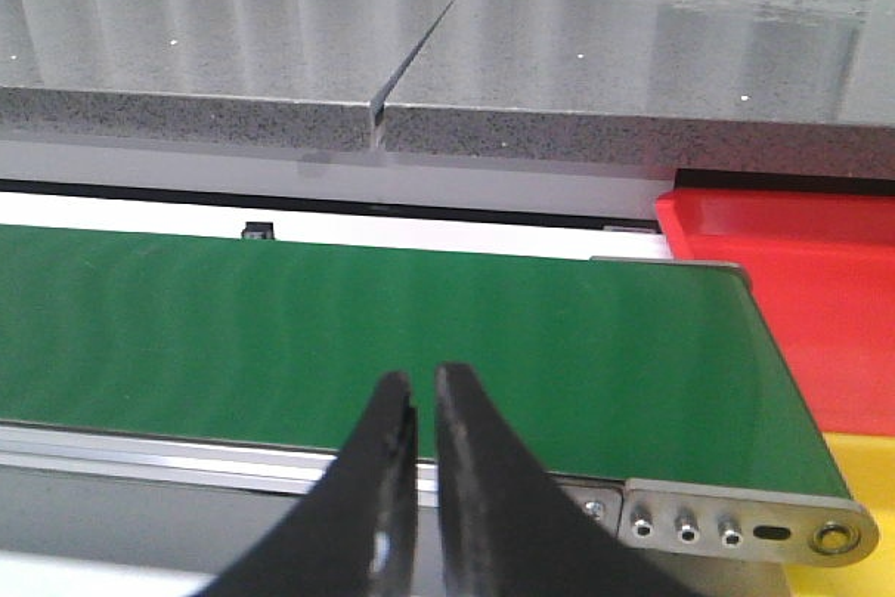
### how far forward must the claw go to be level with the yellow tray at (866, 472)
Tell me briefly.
Around 0.166m to go.

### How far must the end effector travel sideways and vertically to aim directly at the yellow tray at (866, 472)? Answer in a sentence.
Move the gripper 0.191m right and 0.142m down.

